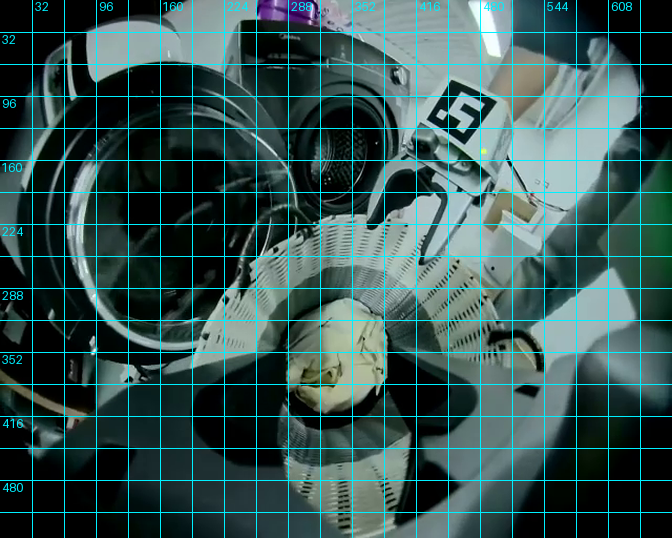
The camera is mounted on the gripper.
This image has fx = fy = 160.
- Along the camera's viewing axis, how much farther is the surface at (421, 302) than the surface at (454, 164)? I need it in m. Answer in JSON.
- {"result_m": 0.213}
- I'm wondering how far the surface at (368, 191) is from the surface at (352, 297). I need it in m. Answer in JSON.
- {"result_m": 0.410}
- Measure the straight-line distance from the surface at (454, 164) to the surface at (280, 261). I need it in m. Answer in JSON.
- {"result_m": 0.237}
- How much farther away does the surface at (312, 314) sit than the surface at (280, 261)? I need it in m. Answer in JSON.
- {"result_m": 0.221}
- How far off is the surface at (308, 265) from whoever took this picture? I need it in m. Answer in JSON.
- {"result_m": 0.297}
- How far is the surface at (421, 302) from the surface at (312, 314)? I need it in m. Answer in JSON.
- {"result_m": 0.287}
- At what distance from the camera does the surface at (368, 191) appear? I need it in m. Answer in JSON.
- {"result_m": 0.571}
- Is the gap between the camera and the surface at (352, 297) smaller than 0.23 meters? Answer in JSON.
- {"result": false}
